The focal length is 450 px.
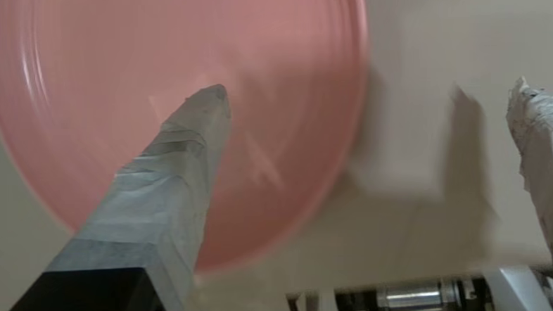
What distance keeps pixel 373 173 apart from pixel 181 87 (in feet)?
0.32

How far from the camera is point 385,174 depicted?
0.18m

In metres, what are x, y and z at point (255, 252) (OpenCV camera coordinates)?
(-0.008, 0.040, 0.193)

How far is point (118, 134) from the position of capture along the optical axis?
24.0 cm

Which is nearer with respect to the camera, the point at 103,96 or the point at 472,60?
the point at 472,60

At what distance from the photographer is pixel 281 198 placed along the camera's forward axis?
0.19 meters

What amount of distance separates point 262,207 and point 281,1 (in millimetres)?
87

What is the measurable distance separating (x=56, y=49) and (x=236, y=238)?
13.8 cm

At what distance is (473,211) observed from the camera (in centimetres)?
16.8

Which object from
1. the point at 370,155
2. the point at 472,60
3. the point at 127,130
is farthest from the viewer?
the point at 127,130

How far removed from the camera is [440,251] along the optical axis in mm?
178

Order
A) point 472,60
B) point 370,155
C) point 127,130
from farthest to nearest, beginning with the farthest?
point 127,130, point 370,155, point 472,60

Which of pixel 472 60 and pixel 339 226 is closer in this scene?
pixel 472 60

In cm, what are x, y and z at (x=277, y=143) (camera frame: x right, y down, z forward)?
(0.1, -0.5, 19.8)

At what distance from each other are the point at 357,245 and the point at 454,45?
0.301ft

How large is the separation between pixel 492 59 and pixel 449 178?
0.156ft

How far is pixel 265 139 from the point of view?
20.1 centimetres

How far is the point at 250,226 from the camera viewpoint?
0.20 m

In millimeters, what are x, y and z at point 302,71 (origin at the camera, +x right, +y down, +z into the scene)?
(11, -35, 186)

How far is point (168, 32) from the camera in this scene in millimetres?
213

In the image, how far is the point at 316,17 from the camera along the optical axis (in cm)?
17.8

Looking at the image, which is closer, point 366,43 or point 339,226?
point 366,43

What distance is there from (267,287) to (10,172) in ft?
0.56
